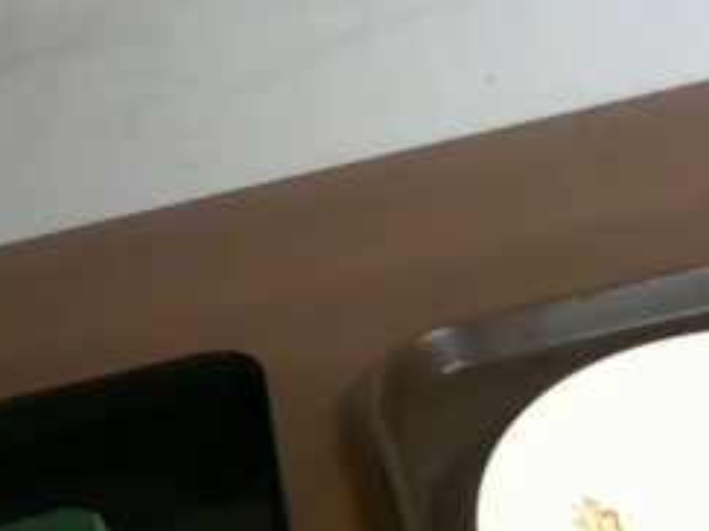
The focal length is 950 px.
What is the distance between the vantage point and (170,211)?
60.9 centimetres

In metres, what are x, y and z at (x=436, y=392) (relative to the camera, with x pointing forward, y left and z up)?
(0.402, -0.032, -0.053)

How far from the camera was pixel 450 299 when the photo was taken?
1.517 feet

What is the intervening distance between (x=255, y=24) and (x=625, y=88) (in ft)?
0.768

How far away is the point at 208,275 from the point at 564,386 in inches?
9.18

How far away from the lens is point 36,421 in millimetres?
389

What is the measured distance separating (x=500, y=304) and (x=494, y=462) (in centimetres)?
13.3

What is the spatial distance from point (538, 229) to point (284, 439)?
19.0 centimetres

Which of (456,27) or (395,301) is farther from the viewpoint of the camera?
(456,27)

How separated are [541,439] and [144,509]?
0.502 ft

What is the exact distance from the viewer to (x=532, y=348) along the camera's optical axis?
1.372 feet

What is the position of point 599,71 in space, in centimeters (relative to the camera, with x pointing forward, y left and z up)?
(61.8, -14.6, 11.8)

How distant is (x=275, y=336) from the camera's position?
0.459 meters

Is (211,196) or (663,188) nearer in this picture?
(663,188)

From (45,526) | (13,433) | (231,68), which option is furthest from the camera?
(231,68)

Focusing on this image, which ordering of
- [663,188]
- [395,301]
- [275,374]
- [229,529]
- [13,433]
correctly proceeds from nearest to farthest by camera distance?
[229,529], [13,433], [275,374], [395,301], [663,188]

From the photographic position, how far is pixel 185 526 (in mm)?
353

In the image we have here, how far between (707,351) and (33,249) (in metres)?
0.410

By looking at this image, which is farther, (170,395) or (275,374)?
(275,374)

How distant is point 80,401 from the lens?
1.272 ft

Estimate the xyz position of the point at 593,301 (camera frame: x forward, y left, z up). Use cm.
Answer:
(42.1, -9.9, -1.6)

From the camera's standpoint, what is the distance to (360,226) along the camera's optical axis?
1.788 feet

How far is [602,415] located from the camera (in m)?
0.350
